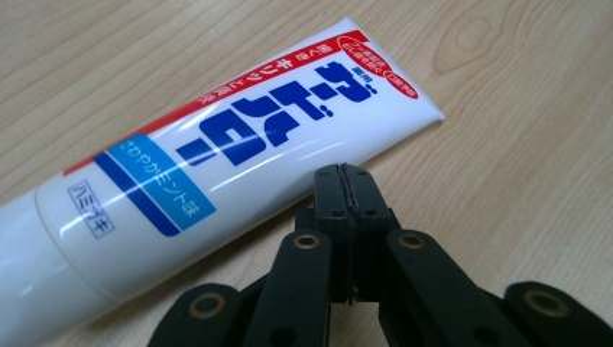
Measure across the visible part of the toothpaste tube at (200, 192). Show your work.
True size ≈ 4.6 cm
Edges: (160, 118), (228, 242)
Size in pixels = √((228 - 160)² + (242 - 118)²) = 141 px
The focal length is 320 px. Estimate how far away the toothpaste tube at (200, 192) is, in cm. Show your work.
Distance from the camera = focal length × true size / size in pixels = 320 × 4.6 / 141 = 10.4 cm
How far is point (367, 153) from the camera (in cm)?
11.9
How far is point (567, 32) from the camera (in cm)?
15.4
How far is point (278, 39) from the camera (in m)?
0.143
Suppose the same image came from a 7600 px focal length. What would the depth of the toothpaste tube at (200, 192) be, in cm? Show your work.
Distance from the camera = focal length × true size / size in pixels = 7600 × 4.6 / 141 = 247.9 cm
